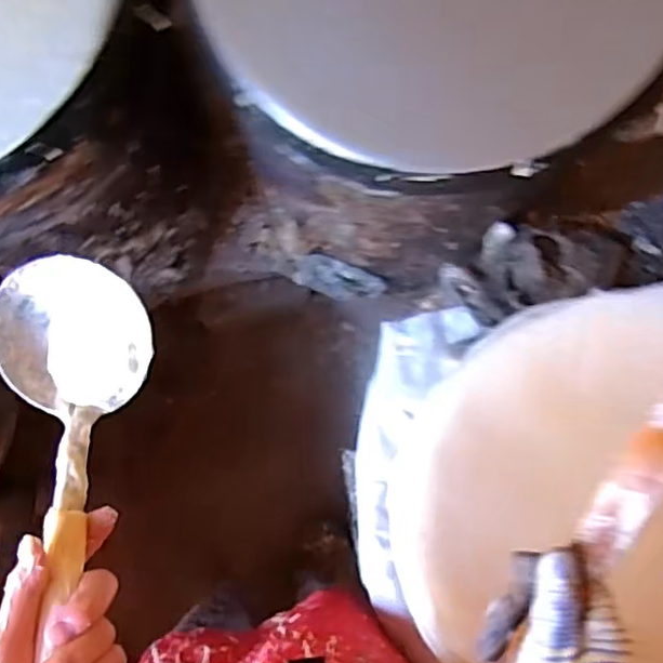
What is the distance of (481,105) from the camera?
629mm

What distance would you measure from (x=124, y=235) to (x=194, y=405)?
642 mm

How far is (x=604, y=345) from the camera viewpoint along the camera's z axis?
0.584 meters

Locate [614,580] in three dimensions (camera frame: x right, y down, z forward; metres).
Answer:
(0.262, 0.237, 0.616)

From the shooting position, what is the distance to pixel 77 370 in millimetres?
407

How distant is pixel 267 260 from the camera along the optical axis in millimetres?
1016

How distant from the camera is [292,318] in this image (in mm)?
1318

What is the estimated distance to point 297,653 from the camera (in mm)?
564

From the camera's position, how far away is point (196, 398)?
1306 mm

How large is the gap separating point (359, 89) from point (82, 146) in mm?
246

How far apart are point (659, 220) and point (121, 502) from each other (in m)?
1.001

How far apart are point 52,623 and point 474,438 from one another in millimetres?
389

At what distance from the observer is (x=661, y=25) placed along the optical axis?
575mm

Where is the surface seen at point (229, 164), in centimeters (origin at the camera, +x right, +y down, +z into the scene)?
(-13.4, -20.2, 88.7)

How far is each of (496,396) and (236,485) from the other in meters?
0.866

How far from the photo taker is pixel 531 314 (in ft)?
2.068

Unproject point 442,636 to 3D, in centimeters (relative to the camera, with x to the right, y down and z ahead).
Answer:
(9.2, 26.0, 54.0)

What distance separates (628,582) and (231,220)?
0.690m
